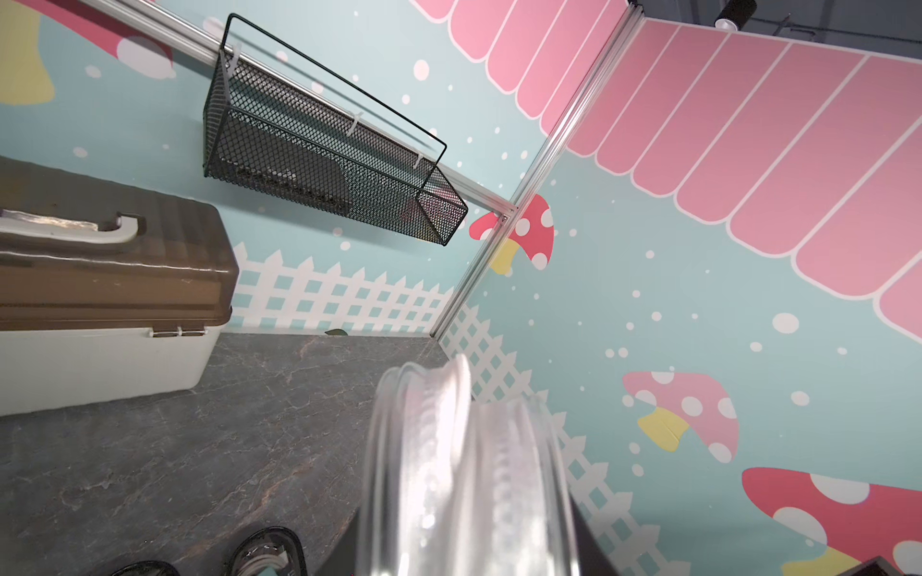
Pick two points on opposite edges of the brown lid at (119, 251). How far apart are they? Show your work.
Actual size ≈ 17.7 cm
Edge pixels: (119, 184), (119, 327)
Size in the image = 327 − 184 = 143 px
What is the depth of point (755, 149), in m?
0.583
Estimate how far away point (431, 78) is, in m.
0.601
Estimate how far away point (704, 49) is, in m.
0.661
